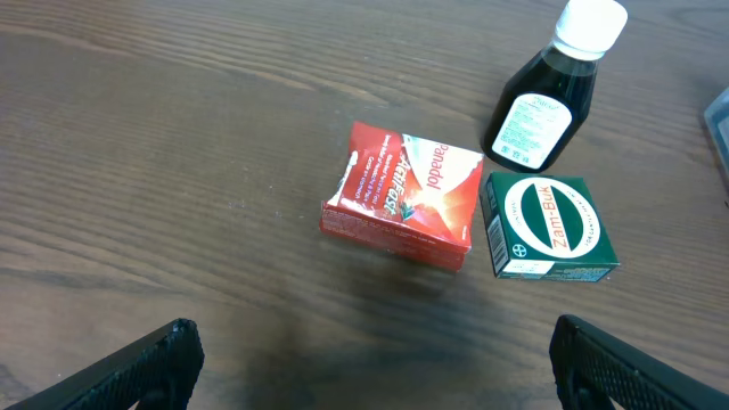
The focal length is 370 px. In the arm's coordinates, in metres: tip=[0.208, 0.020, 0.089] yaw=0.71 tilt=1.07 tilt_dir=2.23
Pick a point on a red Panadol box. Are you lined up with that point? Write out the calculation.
Red Panadol box: at (401, 205)
Spot straight below the gripper: (345, 396)
Error right in the image ≈ 0.026 m
Error up in the image ≈ 0.093 m
Image right, in the arm's axes = (cos(yaw), sin(yaw)) = (cos(0.71), sin(0.71)) = (0.758, 0.652)
Image up, in the arm's axes = (-sin(yaw), cos(yaw)) = (-0.652, 0.758)
Move = error right × image right + error up × image up = 0.026 × (0.758, 0.652) + 0.093 × (-0.652, 0.758) = (-0.041, 0.087) m
New position = tip + move = (0.208, 0.020) + (-0.041, 0.087) = (0.167, 0.107) m
Distance to move = √((-0.041)² + 0.087²) = 0.096 m
Lined up (within 0.02 m)? 0.096 ≥ 0.02, so no
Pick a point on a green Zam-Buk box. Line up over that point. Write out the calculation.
Green Zam-Buk box: at (550, 245)
Spot straight below the gripper: (345, 396)
Error right in the image ≈ 0.111 m
Error up in the image ≈ 0.075 m
Image right, in the arm's axes = (cos(yaw), sin(yaw)) = (cos(0.71), sin(0.71)) = (0.758, 0.652)
Image up, in the arm's axes = (-sin(yaw), cos(yaw)) = (-0.652, 0.758)
Move = error right × image right + error up × image up = 0.111 × (0.758, 0.652) + 0.075 × (-0.652, 0.758) = (0.035, 0.129) m
New position = tip + move = (0.208, 0.020) + (0.035, 0.129) = (0.243, 0.149) m
Distance to move = √(0.035² + 0.129²) = 0.134 m
Lined up already (within 0.02 m)? 0.134 ≥ 0.02, so no
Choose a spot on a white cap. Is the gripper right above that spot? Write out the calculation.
White cap: at (594, 18)
Spot straight below the gripper: (345, 396)
Error right in the image ≈ 0.115 m
Error up in the image ≈ 0.158 m
Image right, in the arm's axes = (cos(yaw), sin(yaw)) = (cos(0.71), sin(0.71)) = (0.758, 0.652)
Image up, in the arm's axes = (-sin(yaw), cos(yaw)) = (-0.652, 0.758)
Move = error right × image right + error up × image up = 0.115 × (0.758, 0.652) + 0.158 × (-0.652, 0.758) = (-0.016, 0.195) m
New position = tip + move = (0.208, 0.020) + (-0.016, 0.195) = (0.192, 0.215) m
Distance to move = √((-0.016)² + 0.195²) = 0.196 m
Lined up (within 0.02 m)? 0.196 ≥ 0.02, so no
